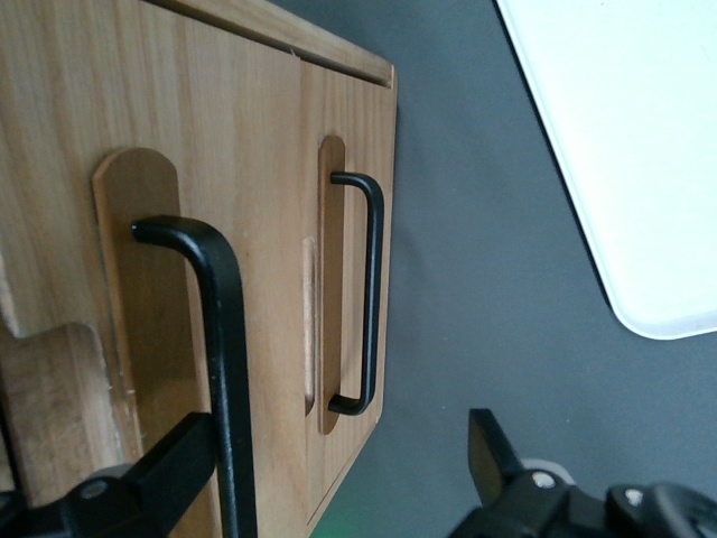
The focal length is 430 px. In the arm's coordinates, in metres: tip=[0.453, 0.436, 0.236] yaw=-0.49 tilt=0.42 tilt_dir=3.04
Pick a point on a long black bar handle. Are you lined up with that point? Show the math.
Long black bar handle: at (225, 336)
Spot straight below the gripper: (464, 251)
Offset right in the image ≈ -0.027 m
Offset up in the image ≈ 0.036 m (as if seen from straight overhead; perspective puts the point's pixel below the landing spot)
Image right, in the arm's axes = (cos(yaw), sin(yaw)) = (cos(-0.49), sin(-0.49)) = (0.882, -0.471)
Image up, in the arm's axes = (-sin(yaw), cos(yaw)) = (0.471, 0.882)
Move = offset right · image right + offset up · image up = -0.027 · (0.882, -0.471) + 0.036 · (0.471, 0.882) = (-0.007, 0.044) m
Target = tip + move = (0.453, 0.436) + (-0.007, 0.044) = (0.446, 0.480) m
Length of the move = √((-0.007)² + 0.044²) = 0.045 m
Lined up (within 0.02 m)? 0.045 ≥ 0.02, so no
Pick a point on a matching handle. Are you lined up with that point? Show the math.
Matching handle: at (368, 281)
Spot straight below the gripper: (464, 251)
Offset right in the image ≈ -0.039 m
Offset up in the image ≈ 0.009 m (as if seen from straight overhead; perspective puts the point's pixel below the landing spot)
Image right, in the arm's axes = (cos(yaw), sin(yaw)) = (cos(-0.49), sin(-0.49)) = (0.882, -0.471)
Image up, in the arm's axes = (-sin(yaw), cos(yaw)) = (0.471, 0.882)
Move = offset right · image right + offset up · image up = -0.039 · (0.882, -0.471) + 0.009 · (0.471, 0.882) = (-0.030, 0.026) m
Target = tip + move = (0.453, 0.436) + (-0.030, 0.026) = (0.423, 0.462) m
Length of the move = √((-0.030)² + 0.026²) = 0.040 m
Lined up (within 0.02 m)? 0.040 ≥ 0.02, so no
